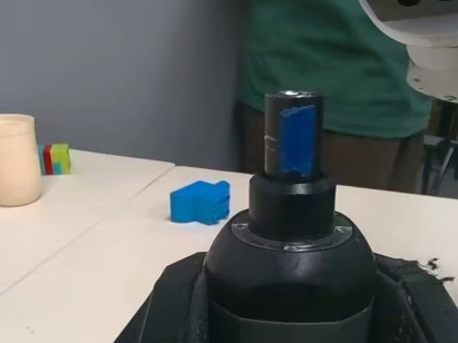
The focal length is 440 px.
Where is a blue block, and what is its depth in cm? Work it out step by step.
Position in the image: (200, 202)
Edge pixels: (171, 202), (229, 202)
Span in the image = 229 − 171 = 58 px
Actual span ≈ 6.0 cm
Distance = focal length × actual span / span in the image = 440 × 6.0 / 58 = 45.5 cm
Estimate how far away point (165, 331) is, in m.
0.07
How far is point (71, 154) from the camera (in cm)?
67.7
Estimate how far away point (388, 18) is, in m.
0.14
